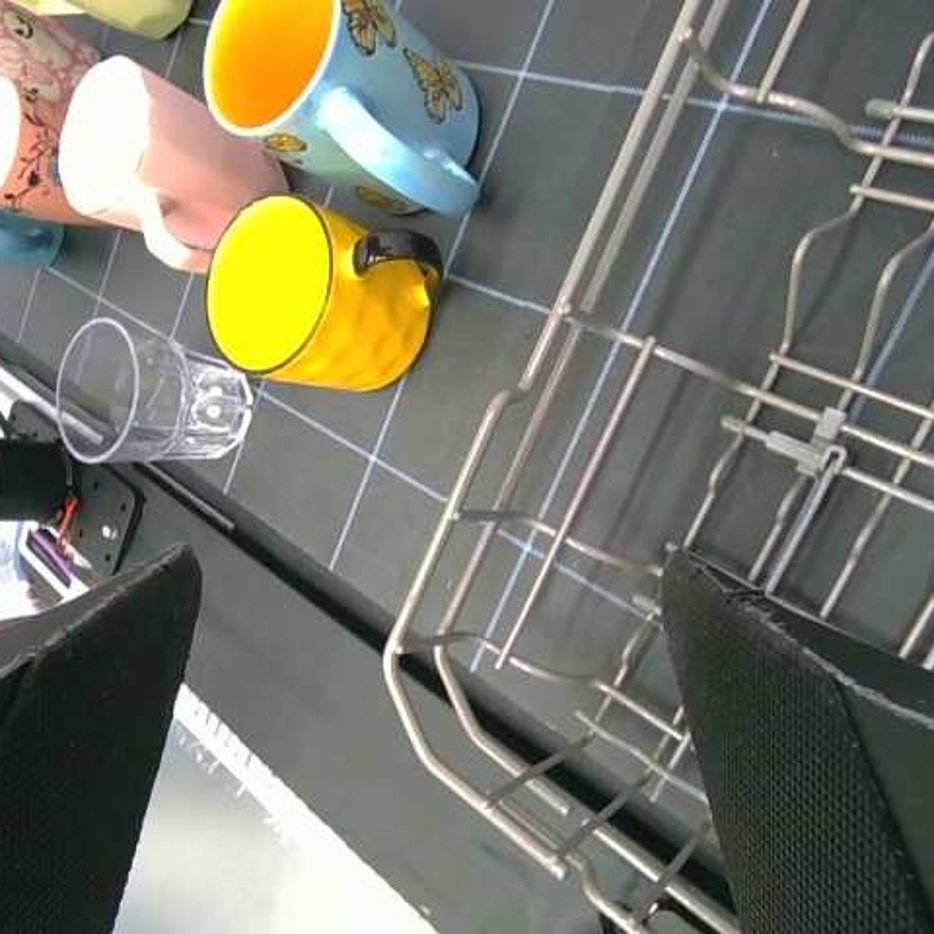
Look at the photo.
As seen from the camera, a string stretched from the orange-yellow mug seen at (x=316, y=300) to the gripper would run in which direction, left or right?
right

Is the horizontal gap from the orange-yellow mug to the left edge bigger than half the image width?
no

